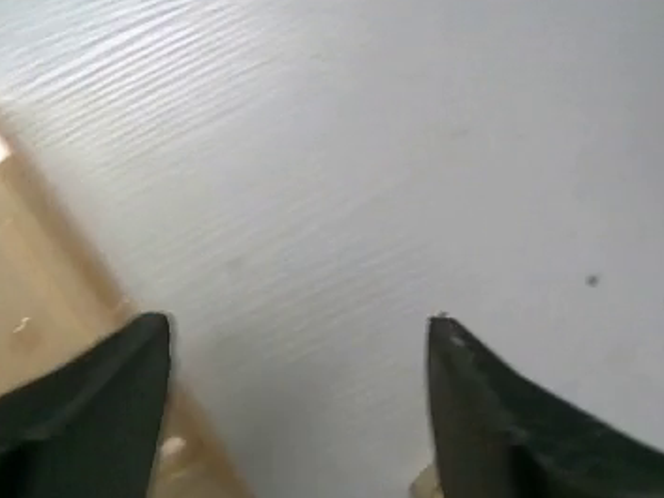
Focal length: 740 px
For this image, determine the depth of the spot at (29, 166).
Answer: ~256 mm
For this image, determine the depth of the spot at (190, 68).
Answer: ~267 mm
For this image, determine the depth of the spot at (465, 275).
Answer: ~296 mm
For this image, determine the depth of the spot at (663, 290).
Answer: ~318 mm
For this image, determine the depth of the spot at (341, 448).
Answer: ~288 mm
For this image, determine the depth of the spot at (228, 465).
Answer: ~277 mm
